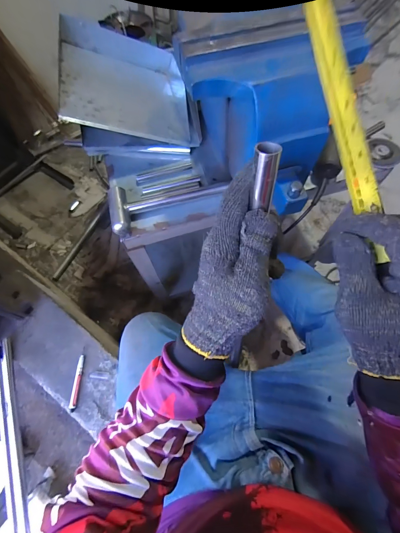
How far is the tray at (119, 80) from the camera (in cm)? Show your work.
Opposite edges: (59, 15), (197, 144)
Actual size across the view ≈ 42.7 cm
Size in the image = √((197 - 59)² + (144 - 15)²) = 189 px
Focal length ≈ 270 px
Depth = focal length × actual size / size in the image = 270 × 42.7 / 189 = 61.0 cm
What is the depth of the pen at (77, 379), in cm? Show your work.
Opposite edges: (83, 354), (71, 412)
Actual size across the view ≈ 12.8 cm
Size in the image = √((83 - 71)² + (412 - 354)²) = 59 px
Depth = focal length × actual size / size in the image = 270 × 12.8 / 59 = 58.6 cm
